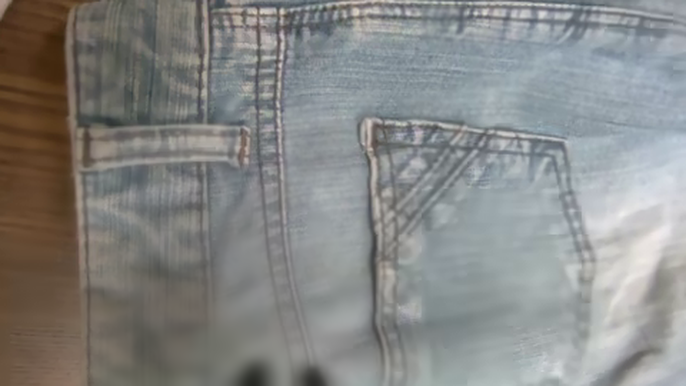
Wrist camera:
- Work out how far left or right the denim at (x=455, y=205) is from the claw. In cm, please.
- From here, 8.1 centimetres right.
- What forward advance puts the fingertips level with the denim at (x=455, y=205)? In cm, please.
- 13.1 centimetres along the approach axis.
